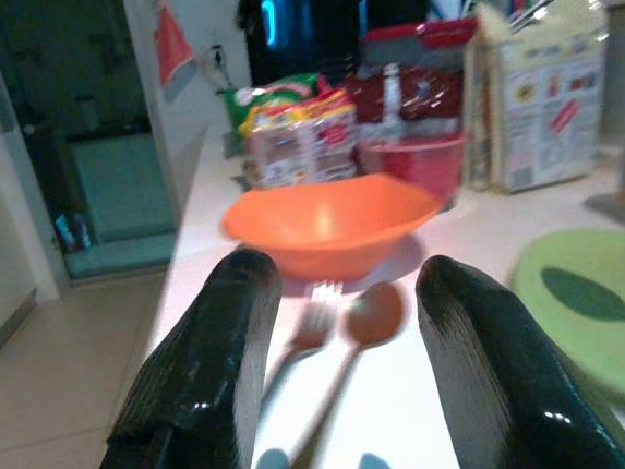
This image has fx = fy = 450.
(1) is the camera less than 30 inches away from the brown-bowled spoon at (x=369, y=314)
Solution: Yes.
(2) Find the depth of the tall pale printed carton at (x=536, y=82). Round it. Write numbers in words.
Solution: Twenty inches.
(3) The surface at (x=575, y=208) — depth? Round it. Write numbers in words.
Solution: Nineteen inches.
(4) Which one is closer up, the surface at (x=452, y=141) or the metal fork at (x=311, y=321)?
Solution: The metal fork at (x=311, y=321).
(5) how far away is the surface at (x=336, y=276) from the camera in this shot
Round it. Write numbers in words.
Solution: Fourteen inches.
(6) How far does the surface at (x=300, y=299) lie from the point of view of this shot? Round it. Write numbers in words.
Solution: Fourteen inches.
(7) What's the range from the camera to the surface at (x=183, y=236)? Round it. Write numbers in words.
Solution: Twenty-one inches.
